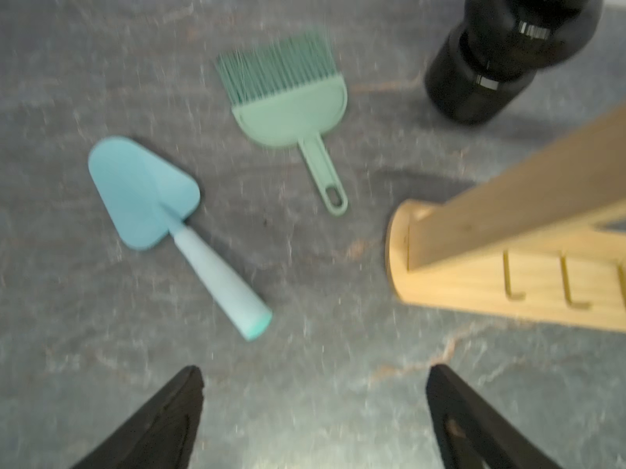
Taking the blue trowel @ <150, 199> as the reference, the spot at pixel <434, 152> is farther away by 5.1 cm.
In camera coordinates, the green hand brush @ <288, 101> has a depth of 26.8 cm.
Of the two, the spot at pixel <200, 393> and the spot at pixel <384, 79>, the farther is the spot at pixel <384, 79>.
The z-distance from the camera to the spot at pixel <381, 144> is 27.5 cm.
From the lens, the spot at pixel <30, 43> is about 26.2 cm away.
